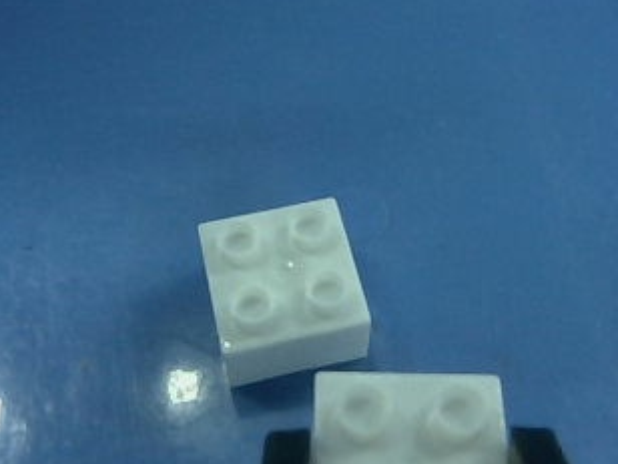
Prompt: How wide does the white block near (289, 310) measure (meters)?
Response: 0.031 m

